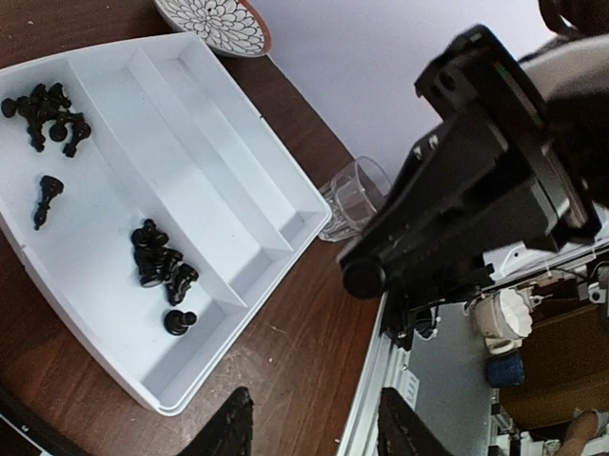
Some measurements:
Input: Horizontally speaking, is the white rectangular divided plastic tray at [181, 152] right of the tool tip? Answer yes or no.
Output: No
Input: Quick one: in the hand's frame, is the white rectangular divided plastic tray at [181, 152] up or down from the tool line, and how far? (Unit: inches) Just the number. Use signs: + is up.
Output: 1.7
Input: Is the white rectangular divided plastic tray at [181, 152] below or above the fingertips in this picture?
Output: Above
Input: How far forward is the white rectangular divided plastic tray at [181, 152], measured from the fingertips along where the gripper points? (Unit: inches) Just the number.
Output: 8.9
